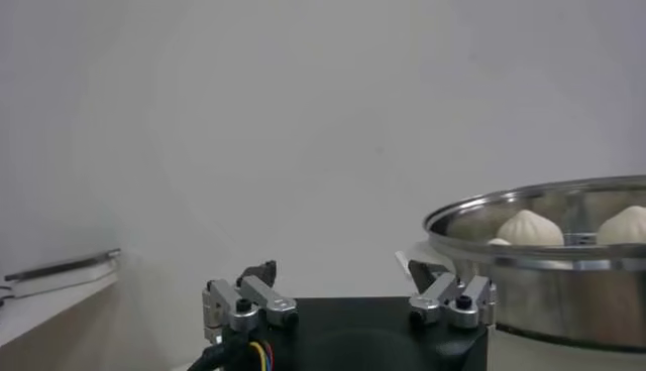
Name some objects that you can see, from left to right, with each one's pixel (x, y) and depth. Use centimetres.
- white steamed bun: [526, 227], 40.8 cm
- metal steamer pot: [582, 292], 22.2 cm
- white steamed bun: [629, 226], 33.9 cm

